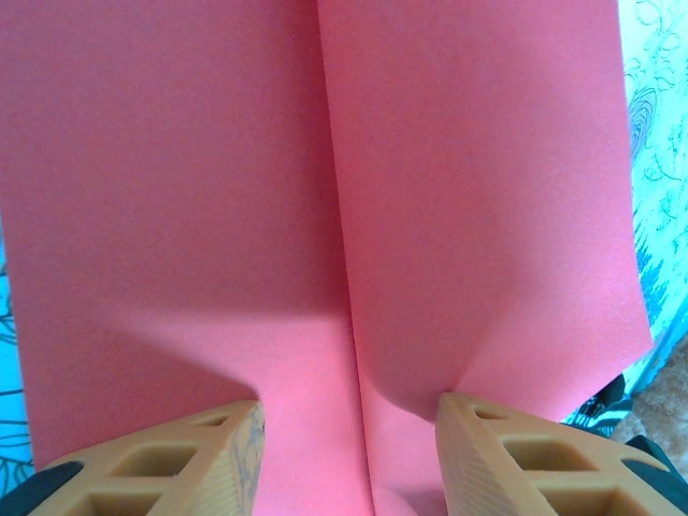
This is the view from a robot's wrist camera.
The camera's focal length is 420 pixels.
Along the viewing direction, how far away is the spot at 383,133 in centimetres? 7.5 cm
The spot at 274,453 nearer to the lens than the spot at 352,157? no
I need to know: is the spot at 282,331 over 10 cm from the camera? no
